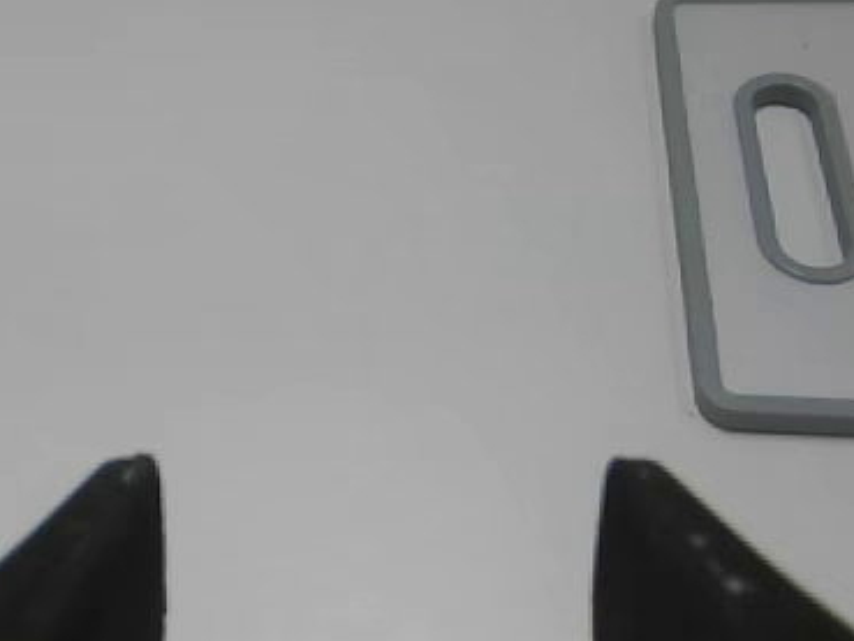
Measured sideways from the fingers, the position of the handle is 179 mm to the right.
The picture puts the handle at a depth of 476 mm.
